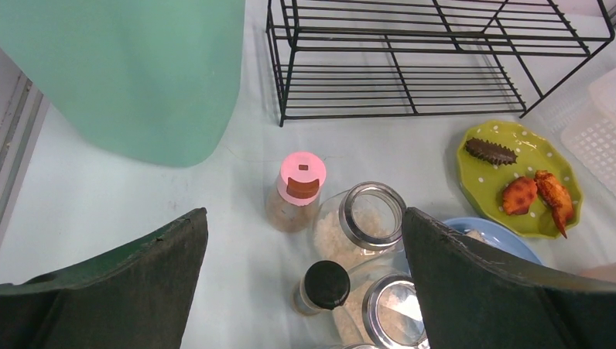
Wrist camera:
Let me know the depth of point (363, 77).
approx. 55.1 centimetres
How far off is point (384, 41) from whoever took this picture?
approx. 56.9 centimetres
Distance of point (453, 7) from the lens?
approx. 67.0 centimetres
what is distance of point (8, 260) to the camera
approx. 34.6 centimetres
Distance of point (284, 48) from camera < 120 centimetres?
yes
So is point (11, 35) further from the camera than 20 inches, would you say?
no
